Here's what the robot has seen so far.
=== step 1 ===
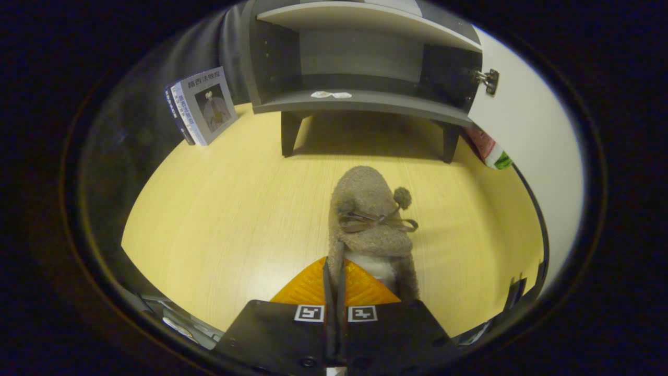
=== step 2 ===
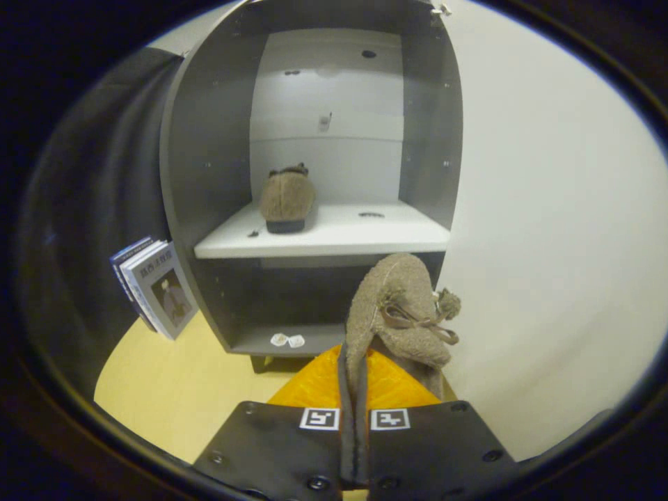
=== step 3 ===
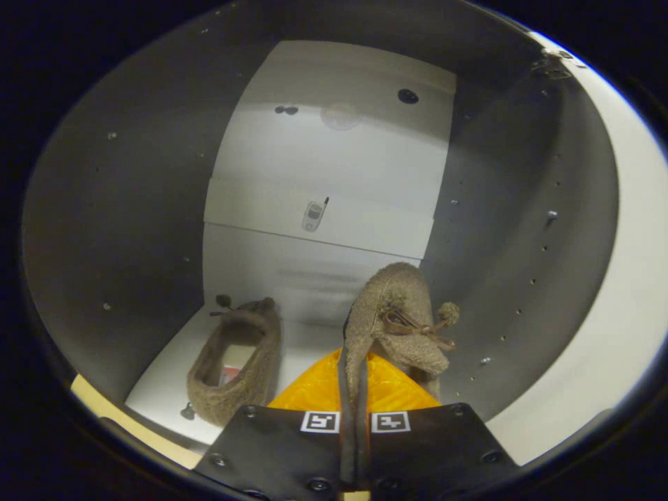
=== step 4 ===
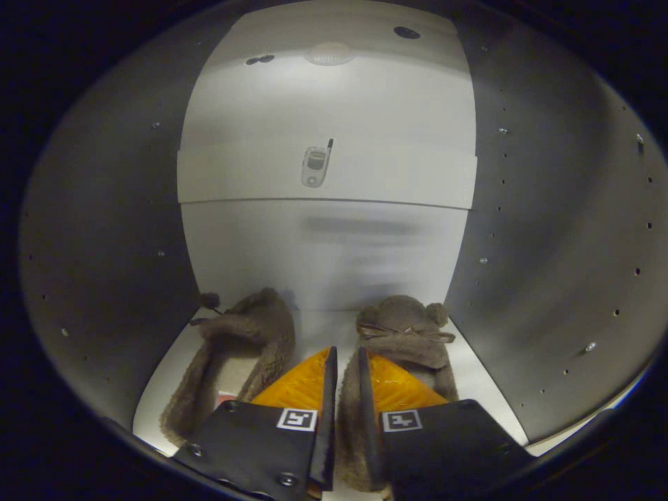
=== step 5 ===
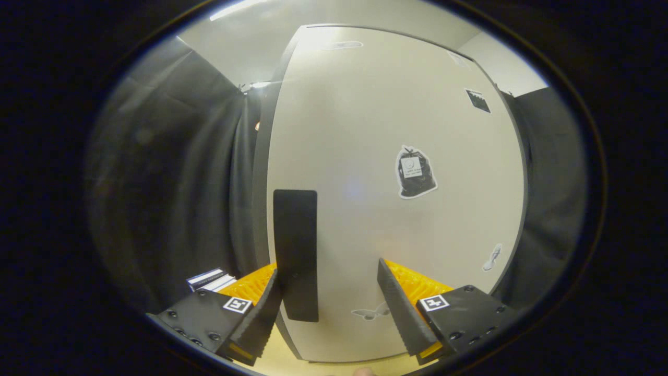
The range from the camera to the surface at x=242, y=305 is 66mm.
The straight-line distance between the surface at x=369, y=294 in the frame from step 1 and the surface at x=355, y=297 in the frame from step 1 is 9mm.
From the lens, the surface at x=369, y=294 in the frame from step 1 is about 85mm away.
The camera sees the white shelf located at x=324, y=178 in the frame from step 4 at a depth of 227mm.
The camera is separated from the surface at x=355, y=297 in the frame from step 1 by 81mm.
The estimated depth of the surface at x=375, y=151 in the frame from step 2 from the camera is 442mm.
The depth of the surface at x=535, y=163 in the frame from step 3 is 136mm.
